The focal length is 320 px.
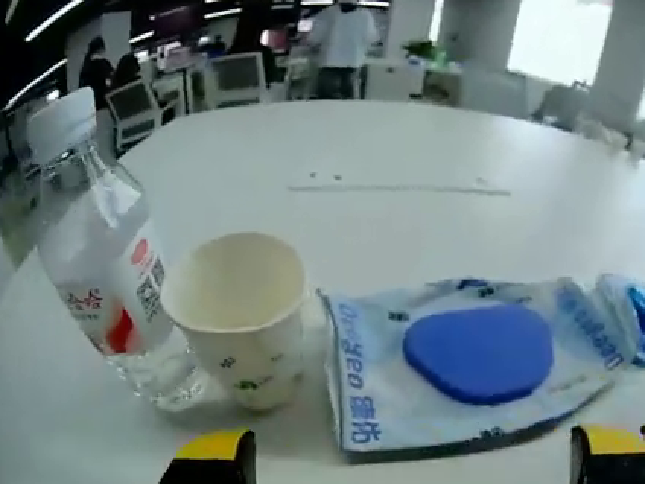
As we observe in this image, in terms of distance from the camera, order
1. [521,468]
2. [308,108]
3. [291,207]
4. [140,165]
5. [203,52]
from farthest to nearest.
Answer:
1. [203,52]
2. [308,108]
3. [140,165]
4. [291,207]
5. [521,468]

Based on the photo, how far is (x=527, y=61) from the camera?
3.004 metres

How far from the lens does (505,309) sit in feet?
0.668

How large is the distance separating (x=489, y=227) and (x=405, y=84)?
112.83 inches

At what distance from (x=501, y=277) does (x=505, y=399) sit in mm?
128

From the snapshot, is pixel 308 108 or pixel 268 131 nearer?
pixel 268 131

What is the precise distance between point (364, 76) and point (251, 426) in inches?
118.65

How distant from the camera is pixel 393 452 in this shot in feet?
0.458

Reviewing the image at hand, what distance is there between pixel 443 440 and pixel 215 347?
12.0 centimetres

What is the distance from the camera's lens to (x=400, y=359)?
0.587 ft

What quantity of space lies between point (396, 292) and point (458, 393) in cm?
8.4

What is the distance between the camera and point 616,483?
38 mm

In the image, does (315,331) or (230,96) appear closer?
(315,331)

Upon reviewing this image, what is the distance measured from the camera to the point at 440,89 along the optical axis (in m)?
3.691

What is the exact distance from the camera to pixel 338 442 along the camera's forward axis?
13.5 centimetres

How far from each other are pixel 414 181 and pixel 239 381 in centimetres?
33.9

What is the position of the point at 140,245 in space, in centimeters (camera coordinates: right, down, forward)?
(-8.2, -0.2, 12.7)

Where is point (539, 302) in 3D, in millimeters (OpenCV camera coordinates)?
(169, 43, 209)

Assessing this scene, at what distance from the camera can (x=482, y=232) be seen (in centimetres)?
30.6

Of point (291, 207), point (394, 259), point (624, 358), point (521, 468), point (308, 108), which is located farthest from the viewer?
point (308, 108)

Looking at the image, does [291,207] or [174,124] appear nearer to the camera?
[291,207]

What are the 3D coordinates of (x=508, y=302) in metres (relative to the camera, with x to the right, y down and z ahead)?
(0.142, 0.044, 0.214)

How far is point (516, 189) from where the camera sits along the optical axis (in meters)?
0.398
